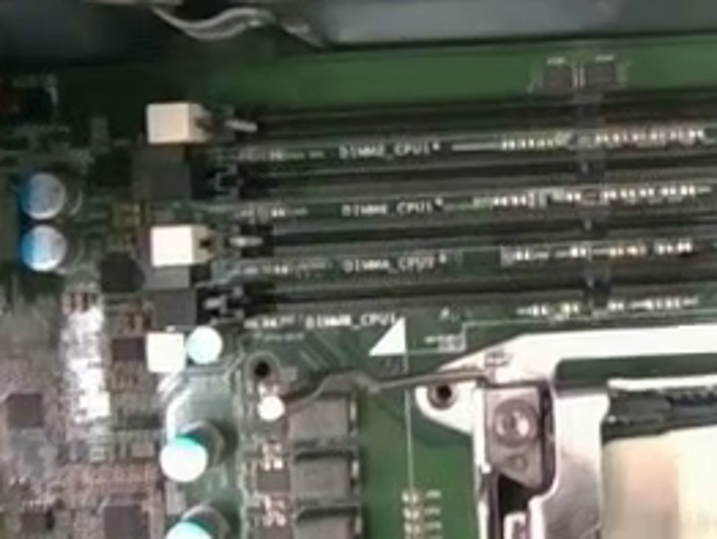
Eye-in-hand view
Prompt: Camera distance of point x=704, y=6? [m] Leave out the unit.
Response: 0.177

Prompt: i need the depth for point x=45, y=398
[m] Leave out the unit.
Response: 0.210

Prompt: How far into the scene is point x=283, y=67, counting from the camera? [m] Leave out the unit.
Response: 0.199

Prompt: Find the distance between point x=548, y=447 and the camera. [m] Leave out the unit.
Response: 0.191

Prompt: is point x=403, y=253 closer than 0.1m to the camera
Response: Nope

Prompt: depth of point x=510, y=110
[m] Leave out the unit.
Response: 0.194

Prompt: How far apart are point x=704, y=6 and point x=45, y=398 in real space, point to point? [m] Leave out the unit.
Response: 0.137

